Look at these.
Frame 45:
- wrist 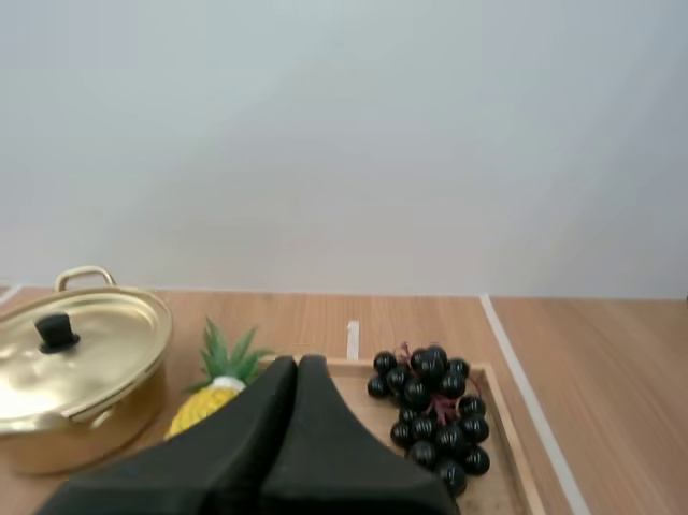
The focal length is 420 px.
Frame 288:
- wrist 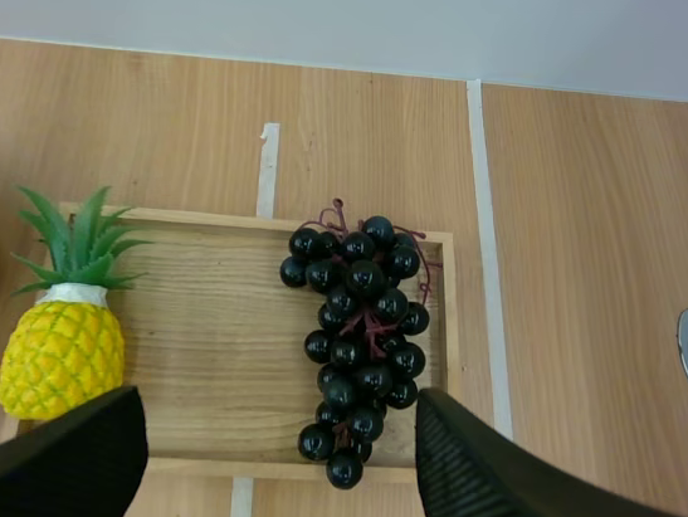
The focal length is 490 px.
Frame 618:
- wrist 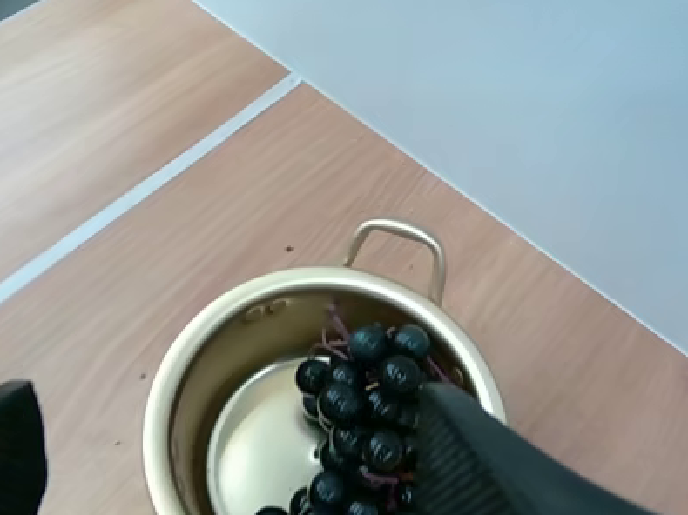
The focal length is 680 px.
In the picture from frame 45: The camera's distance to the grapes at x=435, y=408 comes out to 32.4 cm.
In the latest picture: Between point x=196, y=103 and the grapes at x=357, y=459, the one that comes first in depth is the grapes at x=357, y=459.
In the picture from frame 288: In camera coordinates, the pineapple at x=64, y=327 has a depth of 24.6 cm.
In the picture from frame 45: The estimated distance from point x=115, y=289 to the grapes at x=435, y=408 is 31.8 cm.
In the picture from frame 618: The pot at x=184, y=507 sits 27.9 cm from the camera.
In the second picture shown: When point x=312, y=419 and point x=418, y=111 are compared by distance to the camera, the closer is point x=312, y=419.
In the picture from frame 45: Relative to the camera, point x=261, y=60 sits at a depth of 40.8 cm.
